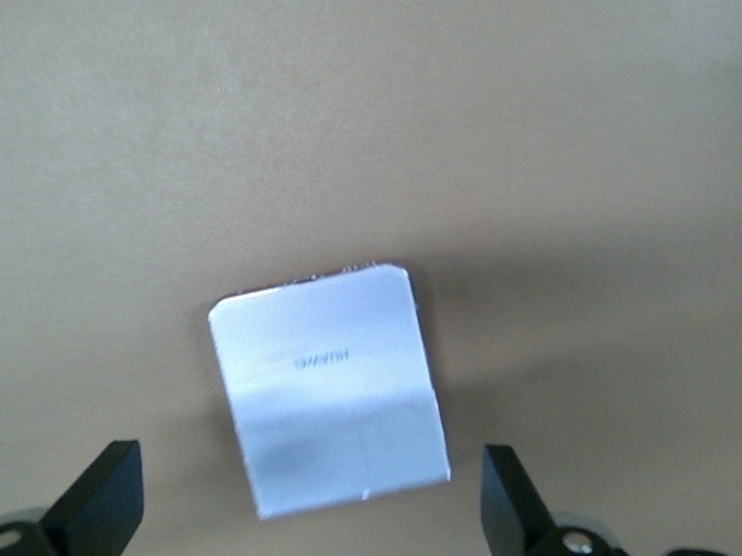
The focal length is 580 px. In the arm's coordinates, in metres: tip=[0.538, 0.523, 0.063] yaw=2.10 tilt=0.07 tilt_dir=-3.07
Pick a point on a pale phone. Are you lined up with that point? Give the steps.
Pale phone: at (331, 389)
Going straight down, the gripper lands at: (320, 405)
Gap right in the image ≈ 0.004 m
Gap up in the image ≈ 0.006 m
Image right, in the arm's axes = (cos(yaw), sin(yaw)) = (cos(2.10), sin(2.10)) = (-0.505, 0.863)
Image up, in the arm's axes = (-sin(yaw), cos(yaw)) = (-0.863, -0.505)
Move = gap right * image right + gap up * image up = 0.004 * (-0.505, 0.863) + 0.006 * (-0.863, -0.505) = (-0.007, 0.000) m
Goal = tip + move = (0.538, 0.523) + (-0.007, 0.000) = (0.531, 0.523) m
Length of the move = sqrt((-0.007)^2 + 0.000^2) = 0.007 m
Lined up (within 0.02 m)? 0.007 < 0.02, so yes
